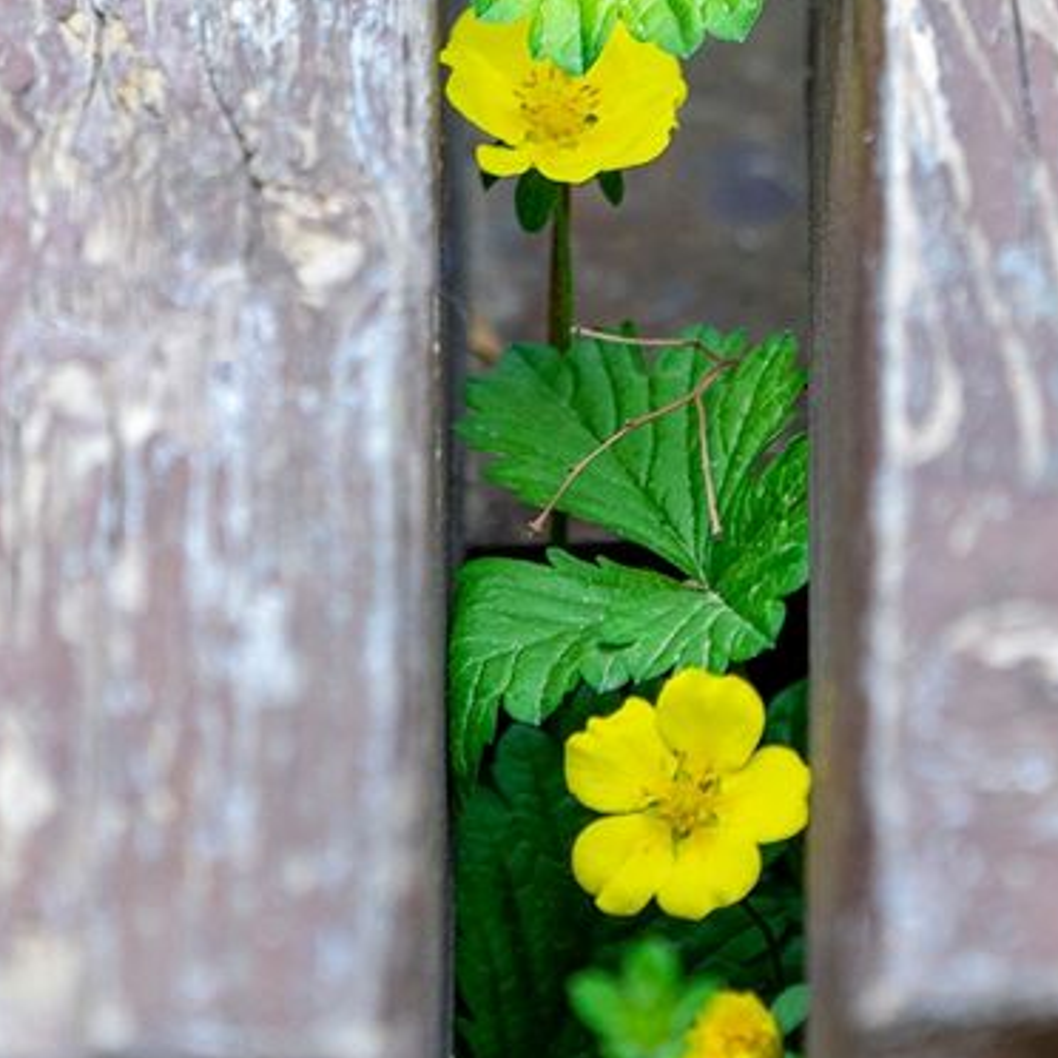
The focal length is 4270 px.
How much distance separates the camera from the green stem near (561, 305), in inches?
13.3
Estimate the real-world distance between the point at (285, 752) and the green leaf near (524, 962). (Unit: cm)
6.3
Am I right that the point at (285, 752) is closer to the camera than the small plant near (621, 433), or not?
Yes
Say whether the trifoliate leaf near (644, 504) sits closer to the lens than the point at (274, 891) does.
No
